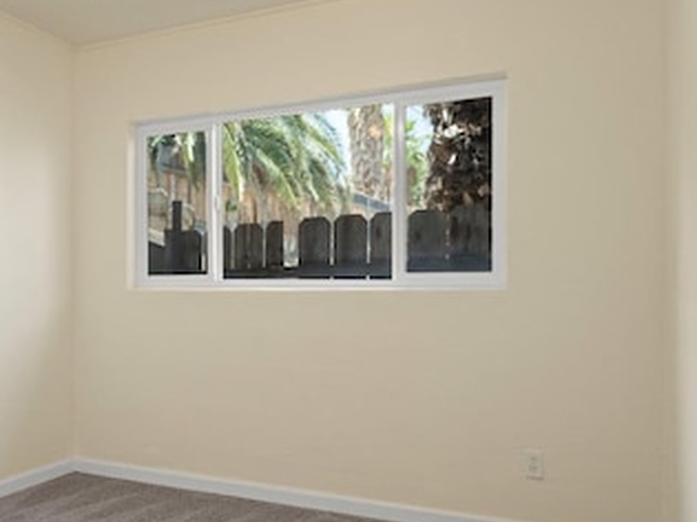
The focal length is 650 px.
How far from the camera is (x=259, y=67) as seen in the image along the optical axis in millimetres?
3559

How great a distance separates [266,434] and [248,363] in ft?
1.30

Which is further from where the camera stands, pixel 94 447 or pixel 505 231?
pixel 94 447

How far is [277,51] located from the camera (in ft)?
11.6

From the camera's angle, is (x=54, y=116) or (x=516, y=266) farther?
(x=54, y=116)

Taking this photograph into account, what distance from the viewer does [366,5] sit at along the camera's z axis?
133 inches

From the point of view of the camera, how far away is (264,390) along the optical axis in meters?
3.47

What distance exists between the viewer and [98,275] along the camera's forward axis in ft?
12.6

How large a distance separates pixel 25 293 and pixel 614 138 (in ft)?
10.2

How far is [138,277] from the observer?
3882mm

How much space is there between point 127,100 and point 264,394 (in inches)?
76.8

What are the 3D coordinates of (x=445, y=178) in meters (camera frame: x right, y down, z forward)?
(0.46, -0.41, 3.38)

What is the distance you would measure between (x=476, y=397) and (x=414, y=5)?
1.91m

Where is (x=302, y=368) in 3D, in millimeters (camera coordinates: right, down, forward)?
(-261, 574, 3406)

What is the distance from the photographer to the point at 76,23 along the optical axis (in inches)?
141

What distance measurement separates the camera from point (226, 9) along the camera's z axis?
3499 mm

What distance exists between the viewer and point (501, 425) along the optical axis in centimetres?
310

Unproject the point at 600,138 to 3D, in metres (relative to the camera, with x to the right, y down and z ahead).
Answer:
(1.06, -0.52, 3.03)

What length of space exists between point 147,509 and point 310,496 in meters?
0.86

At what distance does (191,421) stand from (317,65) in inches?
81.8
